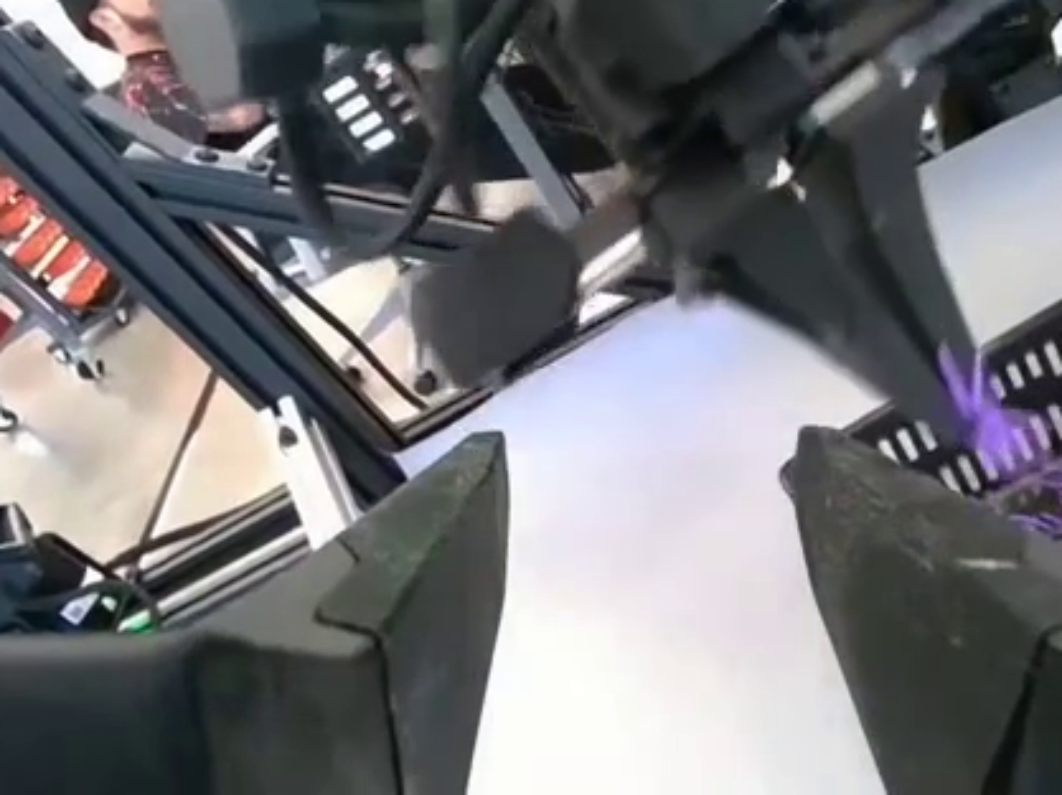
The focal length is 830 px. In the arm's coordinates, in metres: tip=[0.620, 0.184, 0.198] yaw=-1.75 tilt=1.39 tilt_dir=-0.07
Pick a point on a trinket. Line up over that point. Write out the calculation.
Trinket: pixel (976, 420)
Spot straight below the gripper: below the picture
Gap right in the picture ≈ 0.049 m
Gap up in the picture ≈ 0.077 m
Picture right, in the arm's axes = (cos(yaw), sin(yaw)) = (cos(-1.75), sin(-1.75)) = (-0.178, -0.984)
Picture up, in the arm's axes = (-sin(yaw), cos(yaw)) = (0.984, -0.178)
Move = gap right × picture right + gap up × picture up = 0.049 × (-0.178, -0.984) + 0.077 × (0.984, -0.178) = (0.067, -0.062) m
Target = tip + move = (0.620, 0.184) + (0.067, -0.062) = (0.687, 0.122) m
Length of the move = √(0.067² + (-0.062)²) = 0.091 m
Lined up before moving (within 0.02 m)? 0.091 ≥ 0.02, so no
